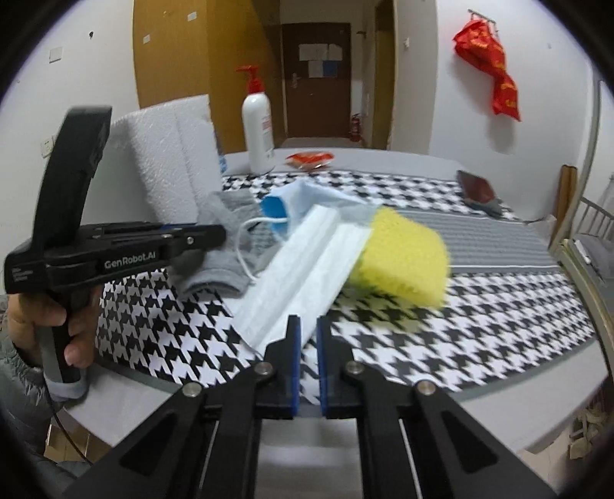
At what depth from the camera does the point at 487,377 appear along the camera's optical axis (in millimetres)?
122

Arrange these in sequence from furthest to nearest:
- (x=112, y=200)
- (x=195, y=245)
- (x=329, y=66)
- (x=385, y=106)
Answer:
(x=329, y=66), (x=385, y=106), (x=112, y=200), (x=195, y=245)

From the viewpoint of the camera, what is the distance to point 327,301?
0.523 feet

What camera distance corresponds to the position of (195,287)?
178mm

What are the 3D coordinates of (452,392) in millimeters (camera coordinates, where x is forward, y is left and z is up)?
(120, -100, -91)

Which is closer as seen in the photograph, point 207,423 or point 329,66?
point 207,423

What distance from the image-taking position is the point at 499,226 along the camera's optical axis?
0.875 ft

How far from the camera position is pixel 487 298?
0.176 metres

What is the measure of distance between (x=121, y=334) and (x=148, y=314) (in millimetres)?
36

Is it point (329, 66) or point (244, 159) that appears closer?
point (244, 159)

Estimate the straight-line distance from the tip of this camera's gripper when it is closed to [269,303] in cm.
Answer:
4.4

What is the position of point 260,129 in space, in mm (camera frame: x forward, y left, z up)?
(337, 77, 216)

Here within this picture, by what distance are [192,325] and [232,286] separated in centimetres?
4.8

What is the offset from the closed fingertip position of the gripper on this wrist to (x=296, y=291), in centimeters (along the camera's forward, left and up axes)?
(3.6, 0.9, 1.5)

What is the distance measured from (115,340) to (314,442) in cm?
19.0

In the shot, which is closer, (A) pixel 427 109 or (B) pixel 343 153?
(B) pixel 343 153

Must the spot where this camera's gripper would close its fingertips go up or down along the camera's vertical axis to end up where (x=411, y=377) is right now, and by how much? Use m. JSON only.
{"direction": "down", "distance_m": 0.043}

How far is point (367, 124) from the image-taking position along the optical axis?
267.5 cm

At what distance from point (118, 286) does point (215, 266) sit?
144 mm

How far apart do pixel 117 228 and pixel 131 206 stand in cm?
6.4

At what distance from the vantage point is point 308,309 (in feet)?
0.528

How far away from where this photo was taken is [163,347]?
0.155 m

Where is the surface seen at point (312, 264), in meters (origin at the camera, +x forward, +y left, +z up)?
(0.163, -0.004, -0.002)

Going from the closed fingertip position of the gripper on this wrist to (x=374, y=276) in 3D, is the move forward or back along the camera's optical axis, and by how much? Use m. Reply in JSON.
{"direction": "forward", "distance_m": 0.027}

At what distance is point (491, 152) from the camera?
102.5 centimetres

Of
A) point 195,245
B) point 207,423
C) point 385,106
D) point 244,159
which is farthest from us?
point 385,106

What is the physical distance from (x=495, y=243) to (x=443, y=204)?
0.102 metres
